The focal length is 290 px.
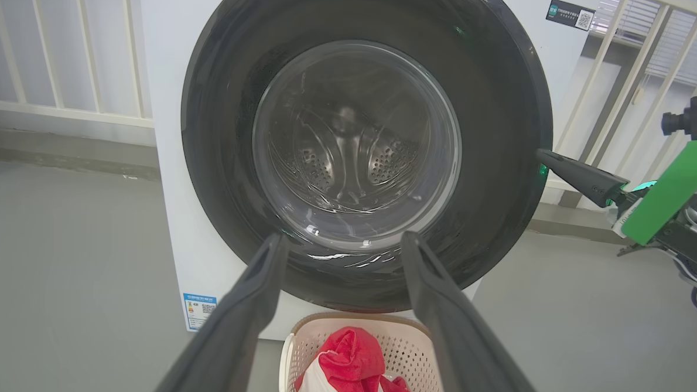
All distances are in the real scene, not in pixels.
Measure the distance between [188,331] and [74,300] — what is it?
0.319m

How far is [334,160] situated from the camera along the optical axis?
49.7 cm

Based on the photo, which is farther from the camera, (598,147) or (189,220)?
(598,147)

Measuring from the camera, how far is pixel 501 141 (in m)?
0.383

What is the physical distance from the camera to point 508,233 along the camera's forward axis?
39.7 centimetres

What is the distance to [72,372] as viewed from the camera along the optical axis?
1.660 feet

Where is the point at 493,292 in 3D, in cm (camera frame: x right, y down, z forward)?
(49.4, 32.8, 94.2)

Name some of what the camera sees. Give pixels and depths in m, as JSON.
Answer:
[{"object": "washing machine", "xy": [197, 271], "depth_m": 0.537}, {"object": "steel drum", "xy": [349, 160], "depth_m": 0.496}]

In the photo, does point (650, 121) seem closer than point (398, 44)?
No

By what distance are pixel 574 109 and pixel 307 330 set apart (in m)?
1.547

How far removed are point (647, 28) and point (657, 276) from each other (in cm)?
110.3

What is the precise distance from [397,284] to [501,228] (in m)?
0.191

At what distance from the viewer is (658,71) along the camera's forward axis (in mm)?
1301

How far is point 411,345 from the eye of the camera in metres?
0.578

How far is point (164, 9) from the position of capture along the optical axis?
37.4 centimetres

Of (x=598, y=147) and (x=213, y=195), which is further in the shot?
(x=598, y=147)

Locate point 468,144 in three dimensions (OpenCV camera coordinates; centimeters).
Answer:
(17.1, -7.1, 40.7)

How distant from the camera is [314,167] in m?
0.502
